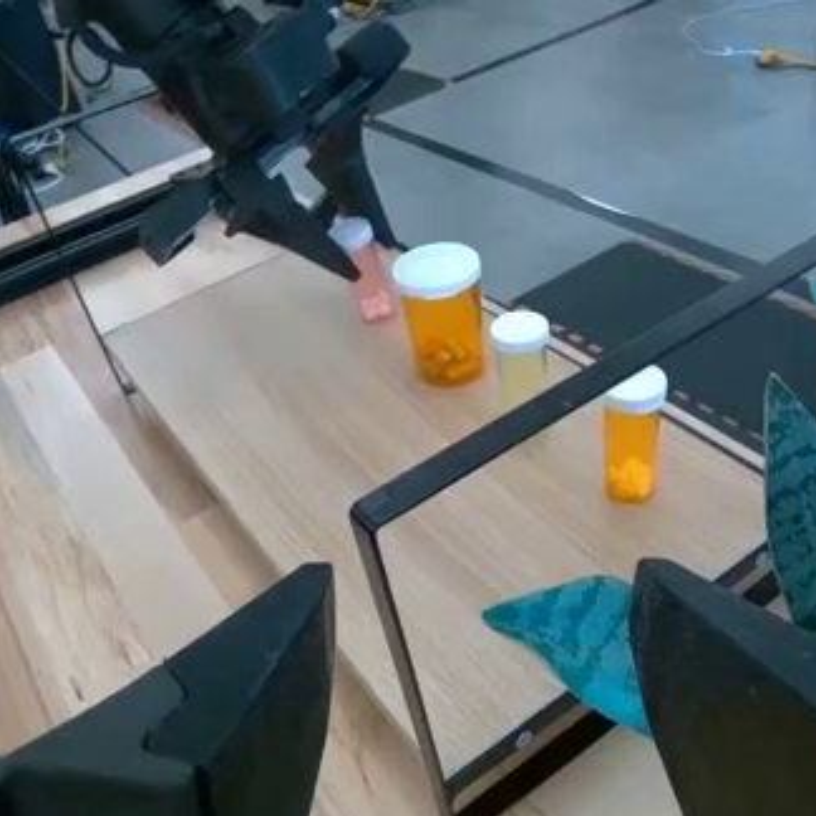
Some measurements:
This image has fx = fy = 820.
The lateral move that lines the hand up with the small pinkish bottle at (353, 230) is 0.045 meters left.
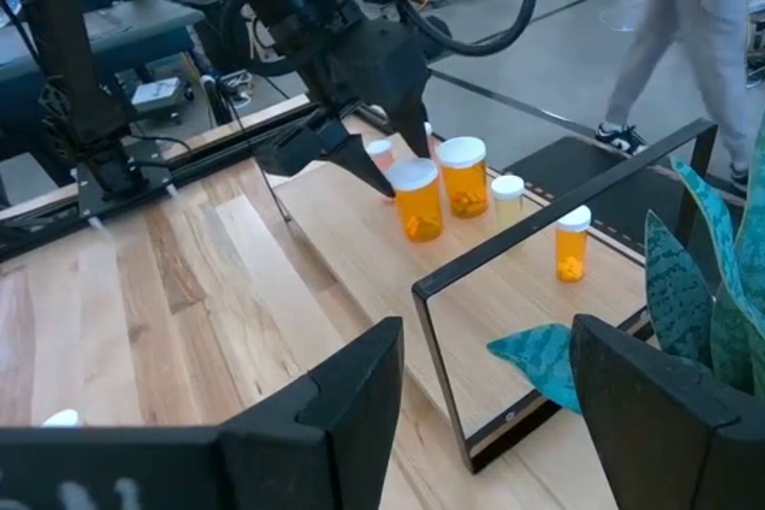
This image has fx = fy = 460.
The lateral move that lines the hand up with the small orange bottle at (571, 241) is 0.083 meters right.
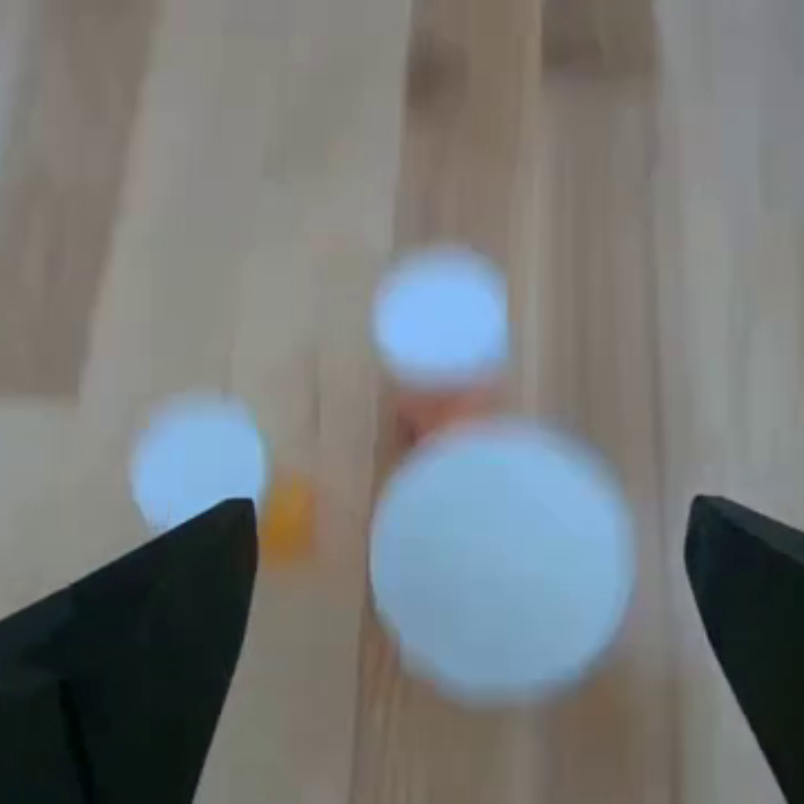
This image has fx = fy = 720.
The lateral move that lines the hand up with the round white cap at (199, 454) is 0.050 meters left.
